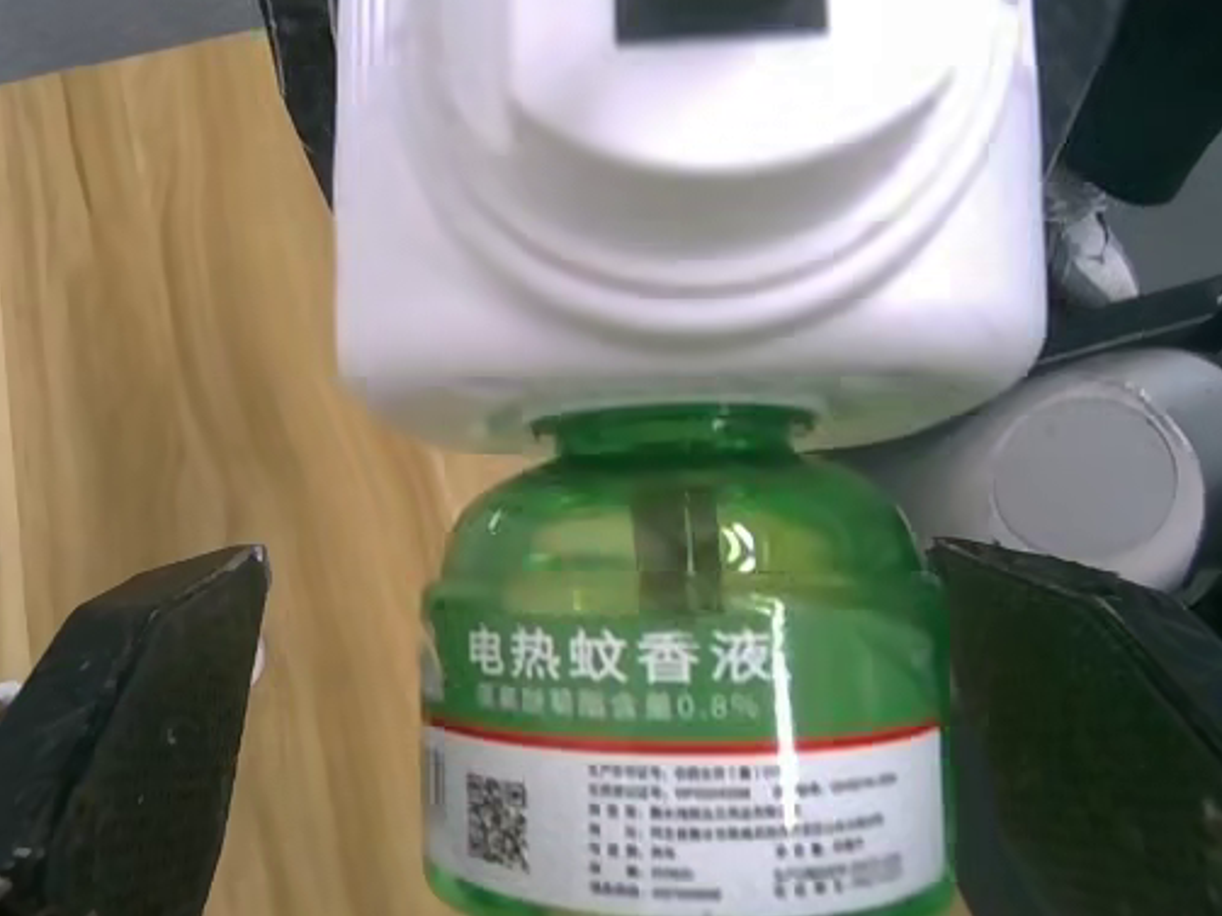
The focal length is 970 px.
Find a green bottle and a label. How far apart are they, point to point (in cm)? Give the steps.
Green bottle: pixel (686, 686), depth ≈ 6.9 cm
Label: pixel (628, 771), depth ≈ 6.9 cm
Gap in the image plane ≈ 0.7 cm
Depth gap = 6.9 - 6.9 = 0.0 cm
Straight-line distance = √(gap in the image plane² + depth gap²) = √(0.7² + 0.0²) = 0.7 cm
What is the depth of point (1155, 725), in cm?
6.7
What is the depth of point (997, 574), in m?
0.084
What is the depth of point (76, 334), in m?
0.353
